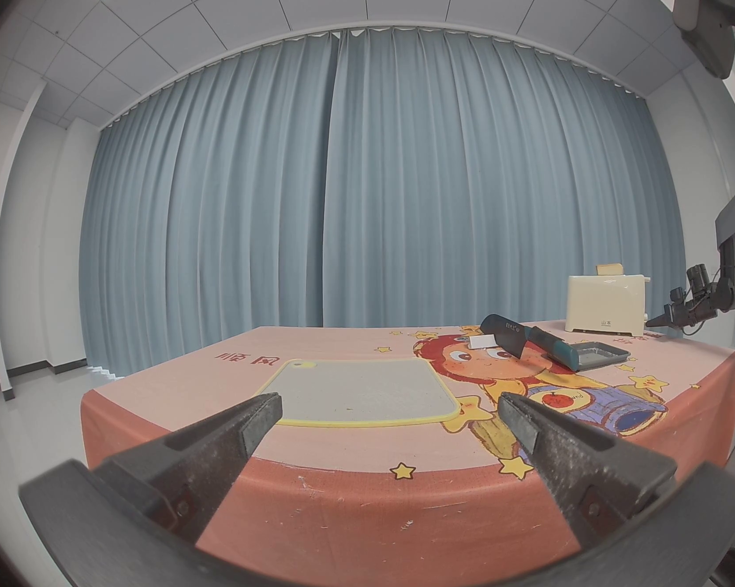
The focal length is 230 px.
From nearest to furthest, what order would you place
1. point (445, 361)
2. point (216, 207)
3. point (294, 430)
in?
point (294, 430) < point (445, 361) < point (216, 207)

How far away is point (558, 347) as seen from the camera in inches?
10.74

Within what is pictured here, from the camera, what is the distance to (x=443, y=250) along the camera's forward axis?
1.164m

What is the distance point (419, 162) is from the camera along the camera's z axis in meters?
1.150

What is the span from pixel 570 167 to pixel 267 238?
198.8 cm

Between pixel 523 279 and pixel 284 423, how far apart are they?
4.543ft

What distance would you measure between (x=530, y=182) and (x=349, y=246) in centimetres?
114.4

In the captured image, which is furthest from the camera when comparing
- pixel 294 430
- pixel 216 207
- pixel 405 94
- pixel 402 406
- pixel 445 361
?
pixel 216 207

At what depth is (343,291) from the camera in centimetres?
122.3

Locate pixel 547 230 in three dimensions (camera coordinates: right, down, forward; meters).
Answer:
(1.070, -0.374, 1.110)

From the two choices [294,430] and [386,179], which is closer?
[294,430]

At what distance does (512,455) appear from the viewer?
0.493 feet

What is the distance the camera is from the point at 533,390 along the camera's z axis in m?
0.253

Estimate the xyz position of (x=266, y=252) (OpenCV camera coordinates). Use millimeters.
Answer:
(-582, -233, 1253)

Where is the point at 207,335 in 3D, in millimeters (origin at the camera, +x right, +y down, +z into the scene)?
(-1050, 283, 1335)

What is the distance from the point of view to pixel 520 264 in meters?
1.155

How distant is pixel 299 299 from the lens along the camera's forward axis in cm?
123.1

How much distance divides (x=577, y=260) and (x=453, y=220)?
34.61 inches

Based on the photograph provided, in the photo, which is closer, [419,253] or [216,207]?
[419,253]

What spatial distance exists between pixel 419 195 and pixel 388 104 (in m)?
0.643

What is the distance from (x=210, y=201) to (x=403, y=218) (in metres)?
1.237

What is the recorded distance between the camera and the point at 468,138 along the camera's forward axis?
1.102m

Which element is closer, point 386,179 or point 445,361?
point 445,361
